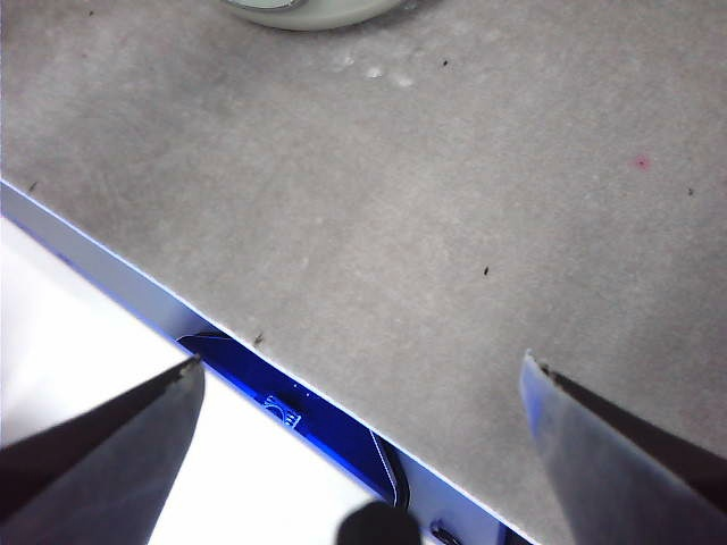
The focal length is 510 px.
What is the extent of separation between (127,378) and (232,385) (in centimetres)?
7.0

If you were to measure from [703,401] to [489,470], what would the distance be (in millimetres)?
138

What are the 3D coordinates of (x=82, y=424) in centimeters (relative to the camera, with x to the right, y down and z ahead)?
(-5.1, 2.7, 9.0)

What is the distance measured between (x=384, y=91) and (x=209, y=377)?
244 mm

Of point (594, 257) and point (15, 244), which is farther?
point (15, 244)

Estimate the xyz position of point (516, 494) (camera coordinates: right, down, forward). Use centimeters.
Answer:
(8.8, 13.6, 31.4)

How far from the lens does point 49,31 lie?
0.427 m

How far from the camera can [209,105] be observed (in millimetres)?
398

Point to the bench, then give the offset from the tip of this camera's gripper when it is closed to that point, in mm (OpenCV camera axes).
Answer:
(432, 204), offset (43, -73, 230)

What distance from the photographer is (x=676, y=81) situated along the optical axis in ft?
1.212

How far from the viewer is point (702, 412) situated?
0.314 m

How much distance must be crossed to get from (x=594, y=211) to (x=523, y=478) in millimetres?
182

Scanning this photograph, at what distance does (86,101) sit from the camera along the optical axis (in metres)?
0.407

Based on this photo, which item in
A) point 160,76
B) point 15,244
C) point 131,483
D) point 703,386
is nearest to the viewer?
point 131,483

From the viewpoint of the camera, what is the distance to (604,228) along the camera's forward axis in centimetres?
34.7

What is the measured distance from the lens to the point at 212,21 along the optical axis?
0.417 m

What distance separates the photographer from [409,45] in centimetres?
39.7

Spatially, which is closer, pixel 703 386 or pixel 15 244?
pixel 703 386
